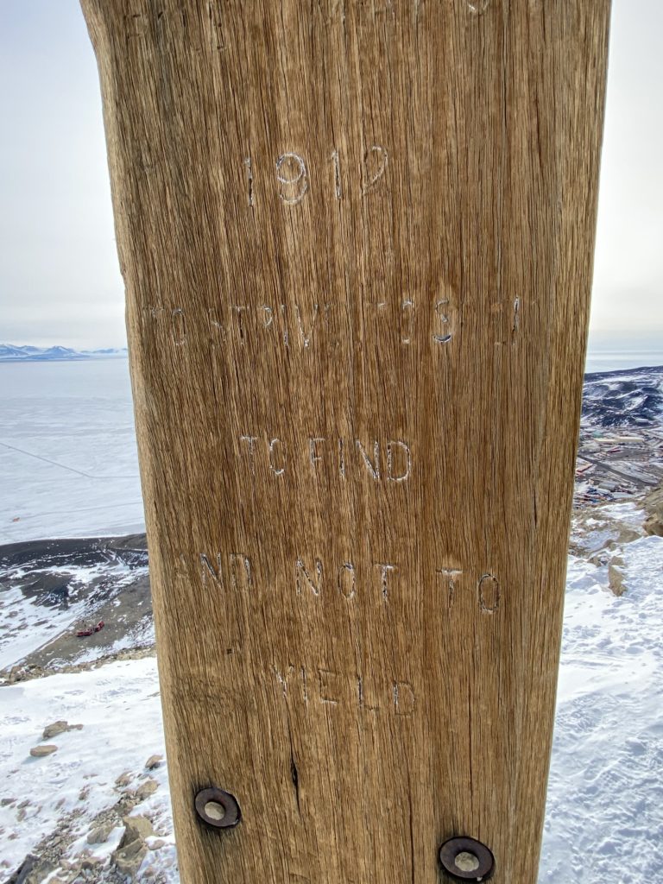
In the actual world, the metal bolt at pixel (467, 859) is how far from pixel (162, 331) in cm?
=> Approximately 39.1 centimetres
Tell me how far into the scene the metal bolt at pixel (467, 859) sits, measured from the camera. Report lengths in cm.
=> Approximately 40.7 centimetres
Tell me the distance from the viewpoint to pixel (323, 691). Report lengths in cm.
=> Approximately 41.0 centimetres
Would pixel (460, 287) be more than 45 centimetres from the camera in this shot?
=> No
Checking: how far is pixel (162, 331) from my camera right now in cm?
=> Approximately 39.8 centimetres
